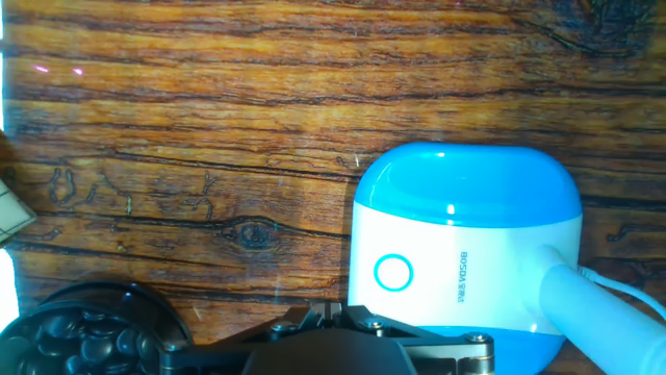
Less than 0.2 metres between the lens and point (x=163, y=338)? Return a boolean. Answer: false
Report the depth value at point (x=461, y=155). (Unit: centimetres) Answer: 31.1 centimetres.
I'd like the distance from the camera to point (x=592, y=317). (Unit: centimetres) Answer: Roughly 23.9 centimetres.
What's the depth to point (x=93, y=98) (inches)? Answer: Point (x=93, y=98) sits about 12.7 inches away.
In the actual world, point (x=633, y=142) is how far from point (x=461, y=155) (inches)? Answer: Looks like 5.1 inches.
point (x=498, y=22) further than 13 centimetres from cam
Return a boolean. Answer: true
